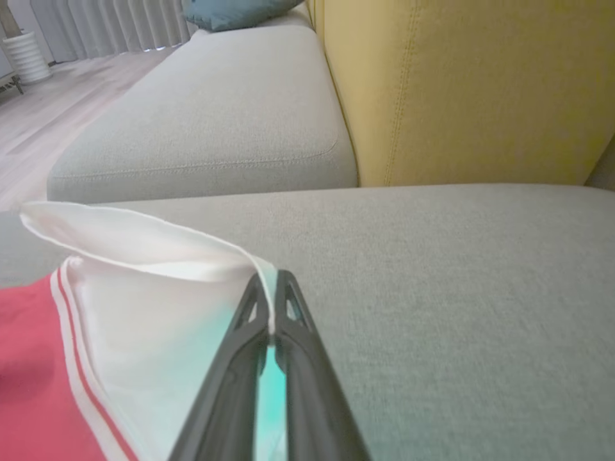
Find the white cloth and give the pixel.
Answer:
[159, 301]

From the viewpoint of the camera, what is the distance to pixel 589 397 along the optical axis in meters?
0.178

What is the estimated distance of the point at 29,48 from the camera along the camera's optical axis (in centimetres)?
243.5

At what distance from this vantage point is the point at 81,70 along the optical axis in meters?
2.751

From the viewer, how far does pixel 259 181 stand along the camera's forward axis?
20.04 inches

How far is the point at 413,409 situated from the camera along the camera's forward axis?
0.171 m

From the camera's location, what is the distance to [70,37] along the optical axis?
10.049 ft

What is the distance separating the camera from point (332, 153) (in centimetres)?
53.2

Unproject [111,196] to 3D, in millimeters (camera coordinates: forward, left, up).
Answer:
(505, 332, 59)

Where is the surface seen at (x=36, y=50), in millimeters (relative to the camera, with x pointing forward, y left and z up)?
(2509, 2330, 1573)

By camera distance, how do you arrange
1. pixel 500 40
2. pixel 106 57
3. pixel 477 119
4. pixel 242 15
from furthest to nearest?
1. pixel 106 57
2. pixel 242 15
3. pixel 477 119
4. pixel 500 40

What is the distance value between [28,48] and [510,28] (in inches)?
139.60

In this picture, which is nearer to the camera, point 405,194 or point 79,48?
point 405,194

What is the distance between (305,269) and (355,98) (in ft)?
1.380

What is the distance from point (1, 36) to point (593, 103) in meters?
3.680

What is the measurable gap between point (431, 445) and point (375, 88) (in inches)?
16.53

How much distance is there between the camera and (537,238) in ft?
0.939

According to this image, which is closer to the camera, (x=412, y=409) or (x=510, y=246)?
(x=412, y=409)
